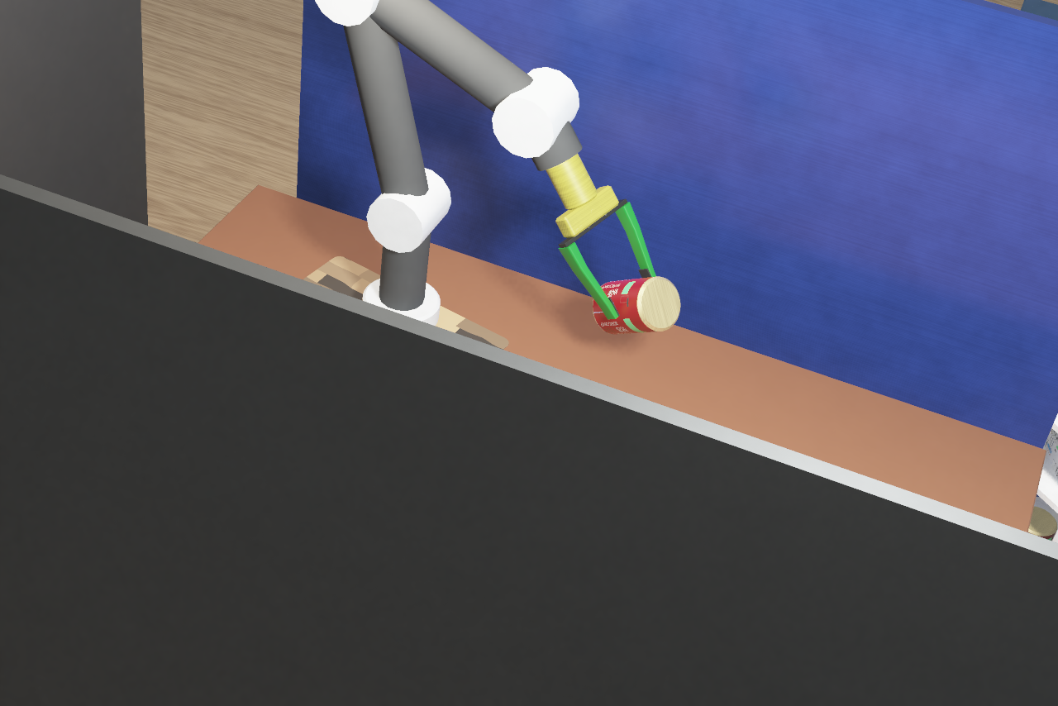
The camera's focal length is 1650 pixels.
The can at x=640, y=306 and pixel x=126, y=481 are 0.7m apart.
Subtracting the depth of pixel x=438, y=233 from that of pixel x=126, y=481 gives -1.0m.
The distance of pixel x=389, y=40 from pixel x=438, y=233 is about 0.7m.
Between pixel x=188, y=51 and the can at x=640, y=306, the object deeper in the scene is pixel x=188, y=51.
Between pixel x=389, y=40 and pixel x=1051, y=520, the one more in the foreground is pixel x=389, y=40.
